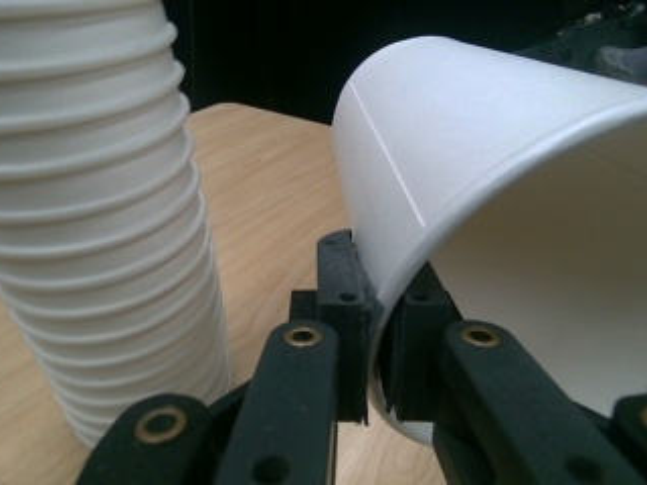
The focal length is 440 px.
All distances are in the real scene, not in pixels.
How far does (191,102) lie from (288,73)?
0.335 metres

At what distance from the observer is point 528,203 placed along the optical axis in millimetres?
173

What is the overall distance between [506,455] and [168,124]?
0.141 m

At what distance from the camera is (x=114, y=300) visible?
0.161 m

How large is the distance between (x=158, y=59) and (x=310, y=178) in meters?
0.322

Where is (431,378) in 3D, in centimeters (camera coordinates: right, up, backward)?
(2.0, -2.5, -8.0)

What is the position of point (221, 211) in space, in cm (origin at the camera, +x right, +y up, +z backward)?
(-9.4, 2.9, -40.5)

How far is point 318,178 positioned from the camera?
0.462 m

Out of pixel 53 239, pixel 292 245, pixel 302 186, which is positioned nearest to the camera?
pixel 53 239

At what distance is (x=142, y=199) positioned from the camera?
0.149 metres

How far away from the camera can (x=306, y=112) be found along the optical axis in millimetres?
1484

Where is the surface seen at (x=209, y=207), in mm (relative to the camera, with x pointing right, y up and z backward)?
(-107, 33, -411)

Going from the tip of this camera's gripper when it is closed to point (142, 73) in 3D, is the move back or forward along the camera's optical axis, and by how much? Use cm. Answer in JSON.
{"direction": "forward", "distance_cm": 2.3}

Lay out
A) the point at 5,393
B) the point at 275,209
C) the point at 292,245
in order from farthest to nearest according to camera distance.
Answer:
the point at 275,209 → the point at 292,245 → the point at 5,393

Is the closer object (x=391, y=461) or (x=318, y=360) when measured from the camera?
(x=318, y=360)

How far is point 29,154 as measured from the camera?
0.409ft

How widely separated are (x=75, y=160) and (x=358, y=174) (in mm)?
84

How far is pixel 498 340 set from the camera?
0.231ft

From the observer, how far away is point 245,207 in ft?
1.353

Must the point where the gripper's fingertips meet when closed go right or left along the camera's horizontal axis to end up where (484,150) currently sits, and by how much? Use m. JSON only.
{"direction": "right", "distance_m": 0.019}

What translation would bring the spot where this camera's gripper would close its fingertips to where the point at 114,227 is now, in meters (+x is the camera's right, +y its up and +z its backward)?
(-0.079, 0.013, -0.034)

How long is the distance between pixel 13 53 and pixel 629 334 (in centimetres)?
19.5

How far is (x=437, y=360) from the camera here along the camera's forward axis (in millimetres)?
78

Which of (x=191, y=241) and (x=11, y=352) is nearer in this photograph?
(x=191, y=241)

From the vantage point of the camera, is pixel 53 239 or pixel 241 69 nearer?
pixel 53 239

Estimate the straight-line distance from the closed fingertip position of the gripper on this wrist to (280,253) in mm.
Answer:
243

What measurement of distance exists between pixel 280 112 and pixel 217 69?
0.255 metres
